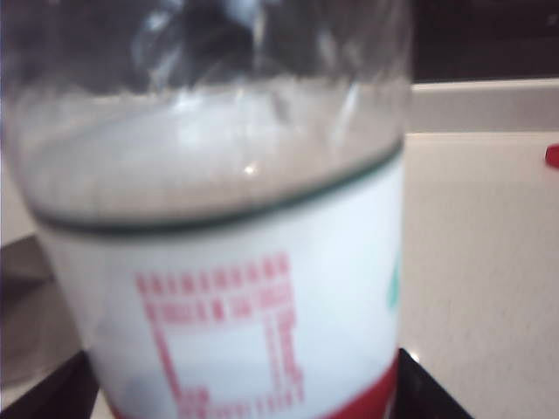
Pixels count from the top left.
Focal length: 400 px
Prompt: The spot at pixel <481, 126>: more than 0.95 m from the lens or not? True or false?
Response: False

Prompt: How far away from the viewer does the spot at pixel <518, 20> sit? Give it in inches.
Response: Roughly 15.0 in.

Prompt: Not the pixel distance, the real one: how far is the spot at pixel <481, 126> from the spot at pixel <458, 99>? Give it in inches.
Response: Estimated: 1.5 in.

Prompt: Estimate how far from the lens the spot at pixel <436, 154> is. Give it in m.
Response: I'd estimate 0.398 m.

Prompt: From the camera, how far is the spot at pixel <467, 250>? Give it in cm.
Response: It's roughly 25.0 cm from the lens.

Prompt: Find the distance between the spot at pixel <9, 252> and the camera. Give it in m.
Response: Roughly 0.304 m from the viewpoint.

